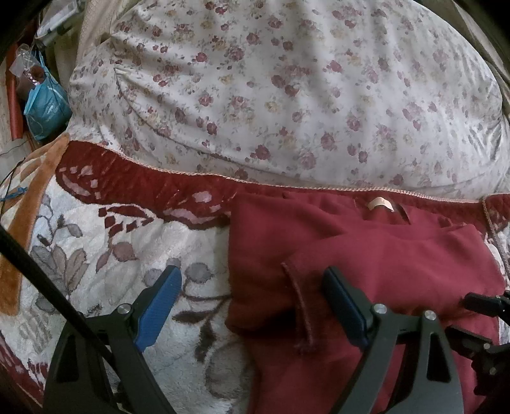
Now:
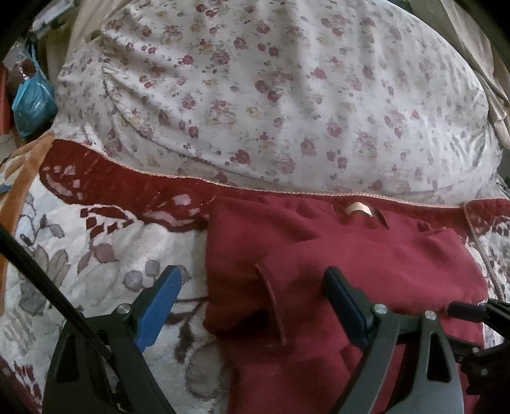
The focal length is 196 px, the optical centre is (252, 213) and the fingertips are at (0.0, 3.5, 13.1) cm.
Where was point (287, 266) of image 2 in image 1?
[313, 263]
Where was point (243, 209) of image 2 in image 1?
[266, 205]
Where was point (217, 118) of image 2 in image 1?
[236, 114]
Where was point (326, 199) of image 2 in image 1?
[348, 194]
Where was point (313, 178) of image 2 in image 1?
[334, 172]
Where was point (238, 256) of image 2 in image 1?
[263, 254]
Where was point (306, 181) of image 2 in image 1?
[328, 176]
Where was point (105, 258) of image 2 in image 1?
[125, 257]
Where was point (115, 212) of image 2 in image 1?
[134, 210]
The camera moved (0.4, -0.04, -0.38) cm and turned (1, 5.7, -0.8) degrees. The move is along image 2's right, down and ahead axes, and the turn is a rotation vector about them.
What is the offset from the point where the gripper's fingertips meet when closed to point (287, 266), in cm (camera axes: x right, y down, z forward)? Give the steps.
Same point in image 1: (313, 263)
Lens distortion: small
With the camera's turn undone = (313, 263) rotated by (-1, -5.7, 0.8) degrees = (292, 266)
Disparity in x = 292 - 287 = 5 px, too small to triangulate
Estimated depth ≈ 12.5 cm
Right of the camera = (x - centre x) × depth / focal length = (287 - 252) × 12.5 / 196 = 2.2 cm
Down from the camera = (y - centre y) × depth / focal length = (266 - 213) × 12.5 / 196 = 3.4 cm
From the fingertips = (right, down, depth) - fingertips = (2.2, 3.4, 12.5) - (0.0, 3.5, 13.1) = (2.2, -0.1, -0.6) cm
If I closed now, would that point be between the fingertips? maybe
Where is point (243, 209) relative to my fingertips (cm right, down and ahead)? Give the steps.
Same point in image 1: (266, 205)
Lens distortion: small
With the camera's turn undone = (266, 205) rotated by (-1, -5.7, 0.8) degrees = (247, 209)
Disparity in x = 247 - 243 = 4 px, too small to triangulate
Estimated depth ≈ 21.0 cm
Right of the camera = (x - centre x) × depth / focal length = (243 - 252) × 21.0 / 196 = -1.0 cm
Down from the camera = (y - centre y) × depth / focal length = (209 - 213) × 21.0 / 196 = -0.4 cm
From the fingertips = (right, down, depth) - fingertips = (-1.0, -0.4, 21.0) - (0.0, 3.5, 13.1) = (-1.0, -3.9, 7.9) cm
If I closed now, would that point be between the fingertips? no
